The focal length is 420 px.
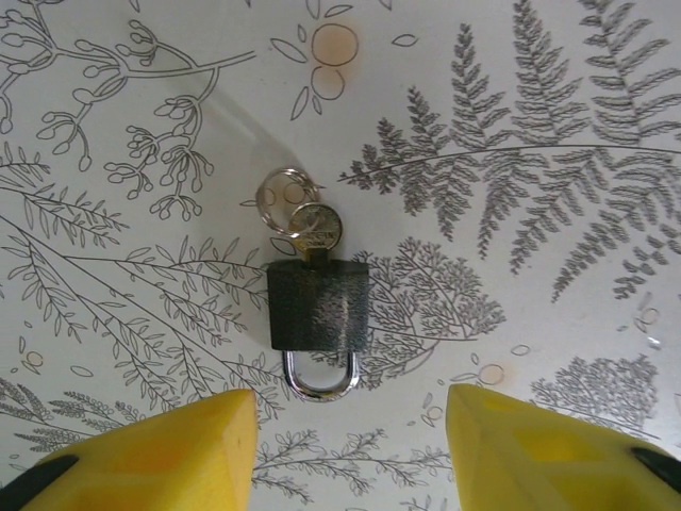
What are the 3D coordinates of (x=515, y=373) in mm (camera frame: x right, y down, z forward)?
(62, 43, 150)

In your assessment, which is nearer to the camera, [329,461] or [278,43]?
[278,43]

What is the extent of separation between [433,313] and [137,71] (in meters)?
0.118

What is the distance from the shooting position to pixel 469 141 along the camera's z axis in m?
0.123

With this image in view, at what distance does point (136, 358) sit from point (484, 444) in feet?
0.412

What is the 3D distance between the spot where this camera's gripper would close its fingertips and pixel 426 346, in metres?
0.059

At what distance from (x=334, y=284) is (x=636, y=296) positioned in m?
0.104

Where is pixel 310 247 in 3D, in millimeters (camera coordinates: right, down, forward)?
(-11, -3, 131)

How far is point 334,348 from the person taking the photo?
133mm

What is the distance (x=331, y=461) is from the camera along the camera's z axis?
0.537 feet

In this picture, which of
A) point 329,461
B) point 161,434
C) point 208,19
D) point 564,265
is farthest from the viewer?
point 329,461

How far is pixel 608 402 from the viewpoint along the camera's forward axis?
155 mm

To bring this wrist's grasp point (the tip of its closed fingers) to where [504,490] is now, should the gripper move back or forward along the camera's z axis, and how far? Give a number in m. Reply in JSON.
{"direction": "back", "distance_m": 0.032}

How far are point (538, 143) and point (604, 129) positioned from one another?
0.065 ft

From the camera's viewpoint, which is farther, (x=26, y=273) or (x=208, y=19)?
(x=26, y=273)

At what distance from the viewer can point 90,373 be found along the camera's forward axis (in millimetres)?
150

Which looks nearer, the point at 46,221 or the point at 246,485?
the point at 246,485

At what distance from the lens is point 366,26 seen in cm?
11.3

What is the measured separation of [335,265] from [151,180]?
0.205 ft

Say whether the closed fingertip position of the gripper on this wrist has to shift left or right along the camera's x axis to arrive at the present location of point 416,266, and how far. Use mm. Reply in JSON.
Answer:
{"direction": "right", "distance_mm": 22}

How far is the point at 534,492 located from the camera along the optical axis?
0.177 ft

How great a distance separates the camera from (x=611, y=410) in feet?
0.512

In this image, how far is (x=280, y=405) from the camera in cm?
15.5

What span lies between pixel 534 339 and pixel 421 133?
0.270 feet

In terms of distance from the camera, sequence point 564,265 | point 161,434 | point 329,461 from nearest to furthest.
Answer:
point 161,434 < point 564,265 < point 329,461

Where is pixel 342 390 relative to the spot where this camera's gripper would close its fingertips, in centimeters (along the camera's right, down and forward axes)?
(-0.3, 1.3, 5.4)

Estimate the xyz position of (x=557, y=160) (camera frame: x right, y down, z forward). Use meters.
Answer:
(0.065, -0.029, 0.125)
